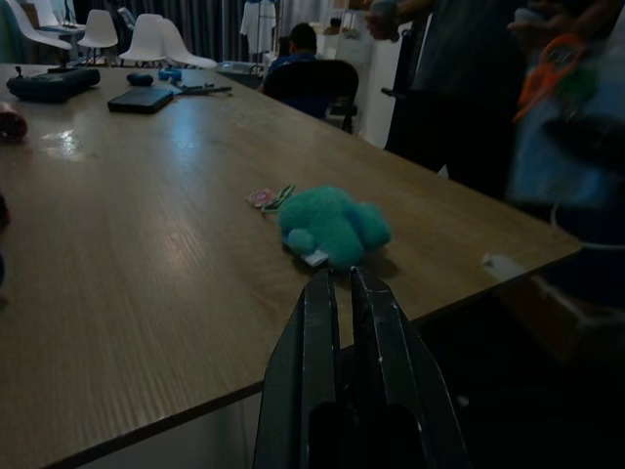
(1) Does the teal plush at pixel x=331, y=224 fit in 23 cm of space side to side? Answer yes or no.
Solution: Yes
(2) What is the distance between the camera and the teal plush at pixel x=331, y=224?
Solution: 31.8 cm
